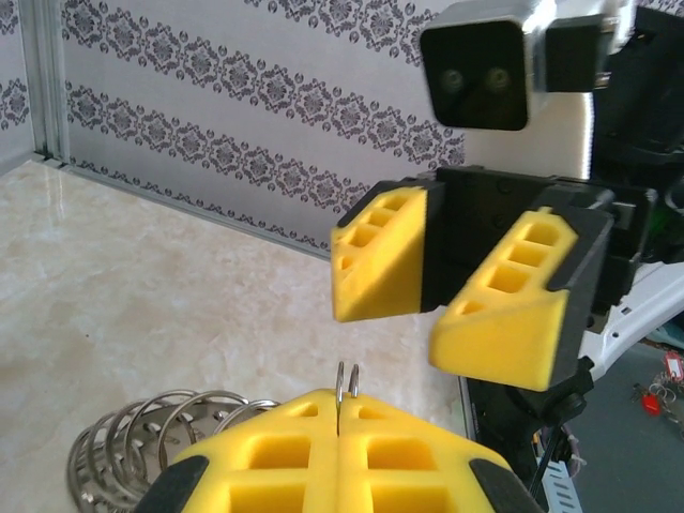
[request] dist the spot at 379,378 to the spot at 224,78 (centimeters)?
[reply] roughly 49.3 centimeters
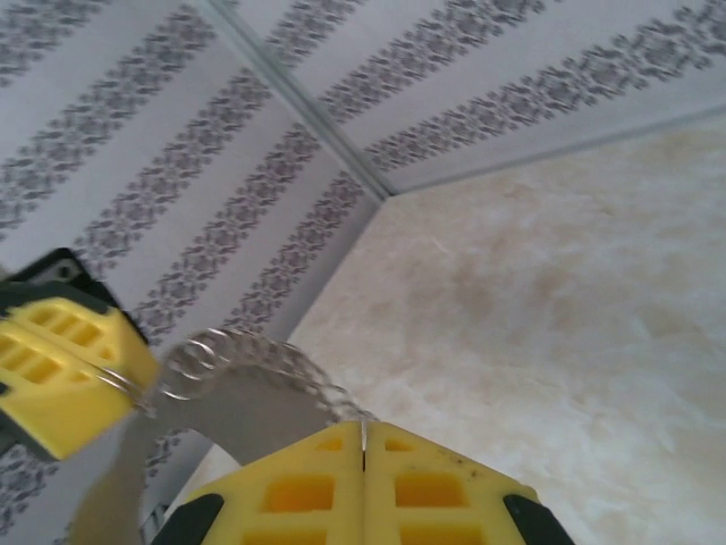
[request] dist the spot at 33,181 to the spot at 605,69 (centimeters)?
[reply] roughly 79.4 centimeters
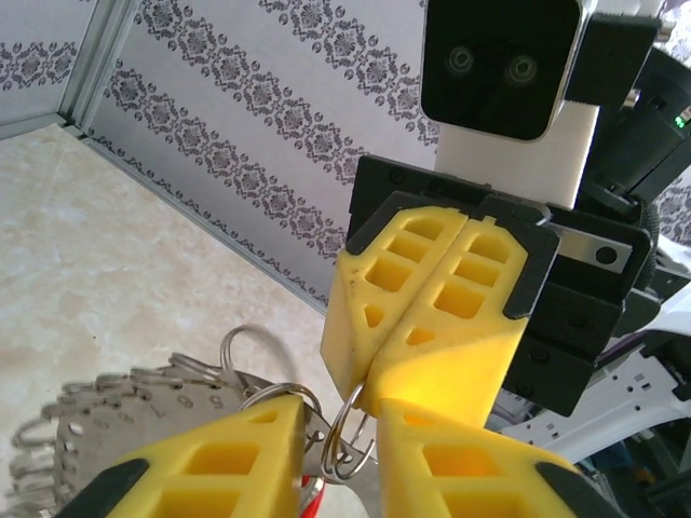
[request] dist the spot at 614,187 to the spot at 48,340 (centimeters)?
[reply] roughly 47.6 centimeters
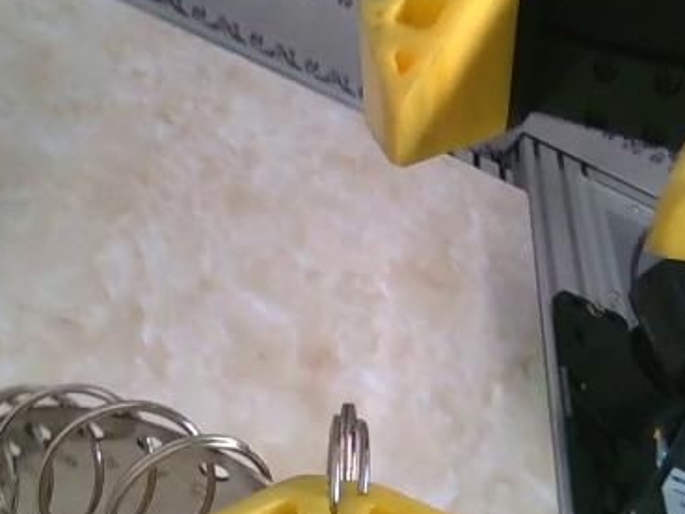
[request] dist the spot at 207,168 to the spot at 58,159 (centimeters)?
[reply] roughly 10.2 centimeters
